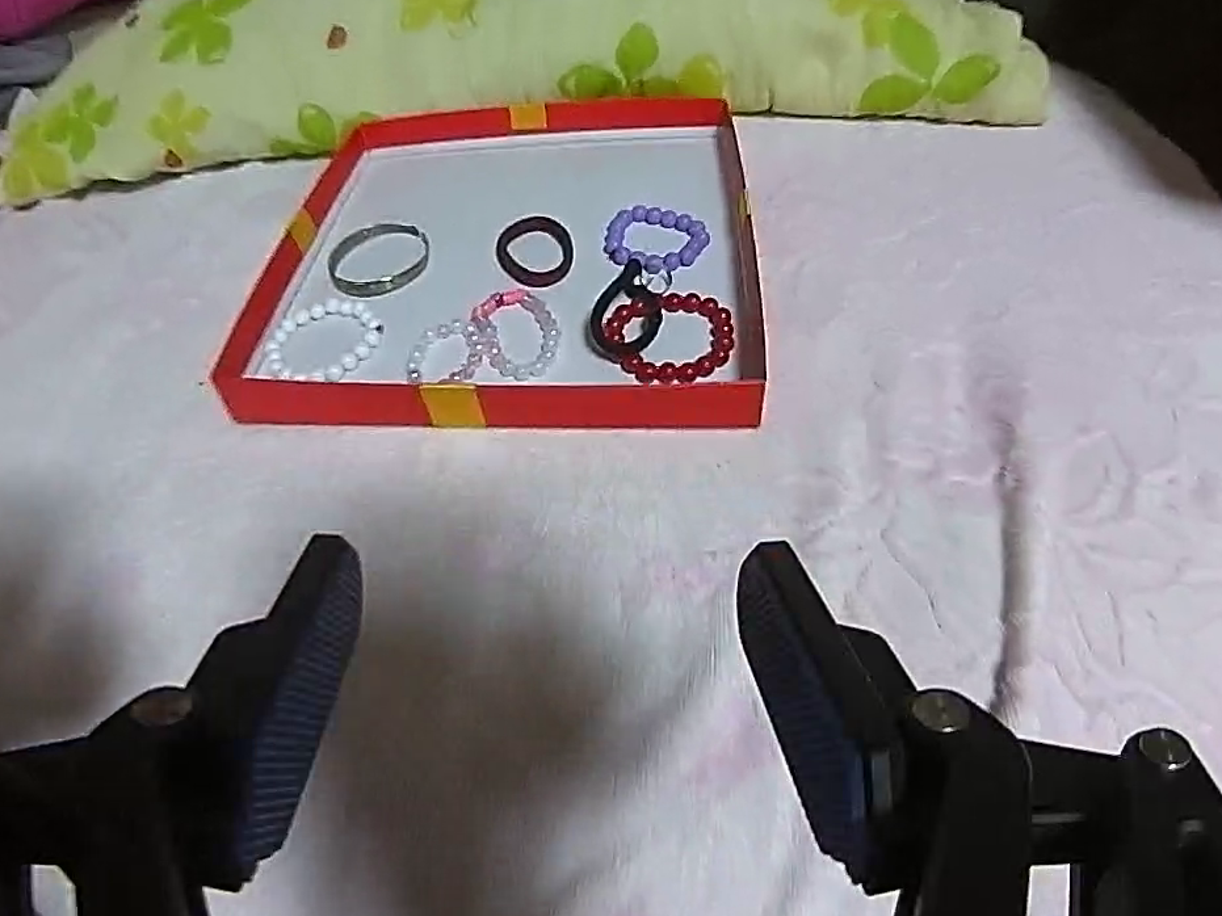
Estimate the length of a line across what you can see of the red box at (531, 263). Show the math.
Real size ≈ 28.5 cm
Opposite edges: (268, 263), (756, 263)
Apparent size = 756 − 268 = 488 px
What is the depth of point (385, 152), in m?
0.580
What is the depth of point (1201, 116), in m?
0.672
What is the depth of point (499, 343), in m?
0.415
